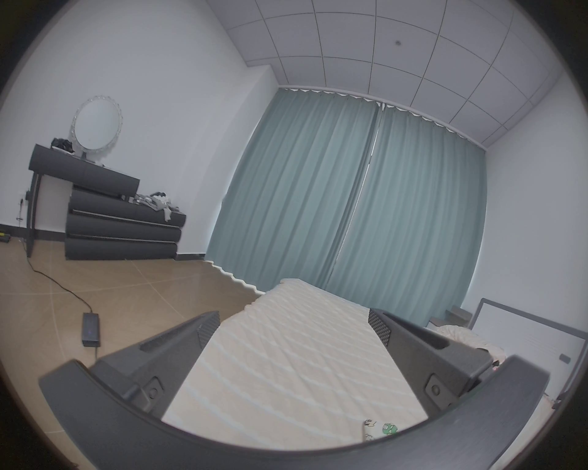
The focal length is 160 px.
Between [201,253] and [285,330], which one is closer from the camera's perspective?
[285,330]

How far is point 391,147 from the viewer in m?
1.540

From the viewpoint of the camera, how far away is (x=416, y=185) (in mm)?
1447

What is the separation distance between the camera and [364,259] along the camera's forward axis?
1.534 m

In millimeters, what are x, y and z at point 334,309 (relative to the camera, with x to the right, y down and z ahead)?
(275, 491, 983)

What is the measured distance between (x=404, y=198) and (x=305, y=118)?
5.213 feet

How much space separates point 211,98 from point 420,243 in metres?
2.986

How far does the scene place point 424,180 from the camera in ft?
4.684

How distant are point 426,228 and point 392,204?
17.94 inches

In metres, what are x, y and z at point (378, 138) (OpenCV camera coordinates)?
(1.026, -1.169, 1.583)

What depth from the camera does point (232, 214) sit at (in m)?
1.935

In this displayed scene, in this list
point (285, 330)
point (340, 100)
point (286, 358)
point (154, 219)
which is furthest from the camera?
point (340, 100)

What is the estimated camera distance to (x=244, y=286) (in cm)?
180.3

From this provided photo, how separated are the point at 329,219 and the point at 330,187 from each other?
35.3cm

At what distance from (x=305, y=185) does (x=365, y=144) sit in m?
0.884

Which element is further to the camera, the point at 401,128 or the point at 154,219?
the point at 401,128

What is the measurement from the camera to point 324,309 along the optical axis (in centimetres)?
93.4

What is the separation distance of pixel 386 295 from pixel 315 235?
0.978 m

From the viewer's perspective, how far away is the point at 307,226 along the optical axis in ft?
5.595

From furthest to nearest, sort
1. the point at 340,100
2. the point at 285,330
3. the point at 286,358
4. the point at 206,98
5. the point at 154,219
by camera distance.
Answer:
the point at 340,100
the point at 206,98
the point at 154,219
the point at 285,330
the point at 286,358

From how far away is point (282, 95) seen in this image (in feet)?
6.370

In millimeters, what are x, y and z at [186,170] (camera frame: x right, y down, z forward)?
(-1302, -794, 1640)

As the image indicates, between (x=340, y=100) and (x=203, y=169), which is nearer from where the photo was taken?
(x=203, y=169)
